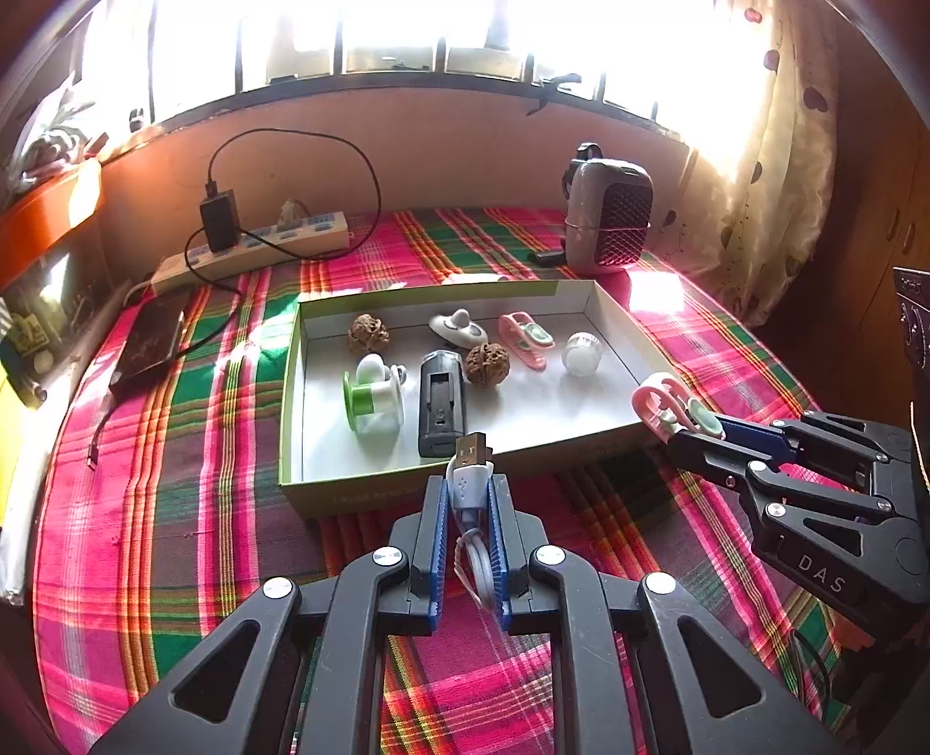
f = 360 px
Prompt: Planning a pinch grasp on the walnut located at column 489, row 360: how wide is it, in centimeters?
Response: 2.7 cm

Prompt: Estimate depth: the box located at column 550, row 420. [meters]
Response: 0.219 m

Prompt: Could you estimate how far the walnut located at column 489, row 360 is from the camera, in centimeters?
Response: 21.9 cm

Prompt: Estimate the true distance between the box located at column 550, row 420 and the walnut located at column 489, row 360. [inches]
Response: 2.1 in

